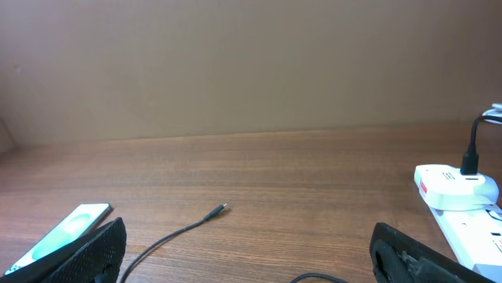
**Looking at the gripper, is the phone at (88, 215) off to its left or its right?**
left

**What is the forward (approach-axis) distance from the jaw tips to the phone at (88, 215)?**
26.2 cm

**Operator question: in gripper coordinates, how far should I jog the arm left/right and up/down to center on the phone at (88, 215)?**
27.3 cm left, 22.0 cm down

